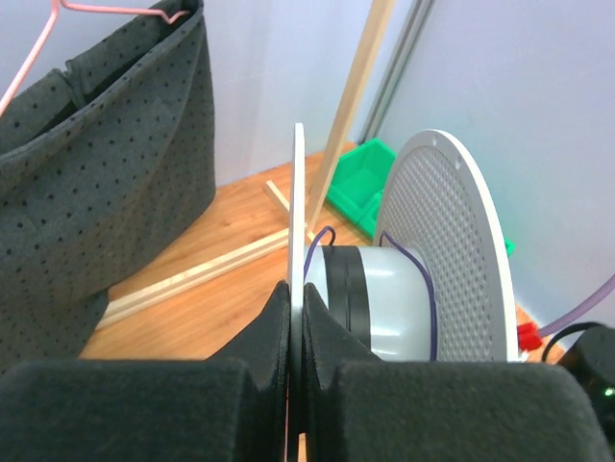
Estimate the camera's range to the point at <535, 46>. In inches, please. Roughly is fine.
About 27 in

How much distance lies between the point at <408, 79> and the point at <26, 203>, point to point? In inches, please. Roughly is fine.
About 31 in

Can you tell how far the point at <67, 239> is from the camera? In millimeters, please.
About 359 mm

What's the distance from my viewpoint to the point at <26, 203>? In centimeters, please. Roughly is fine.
About 33 cm

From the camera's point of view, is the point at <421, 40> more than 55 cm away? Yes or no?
Yes

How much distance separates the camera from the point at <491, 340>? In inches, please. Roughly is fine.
About 5 in

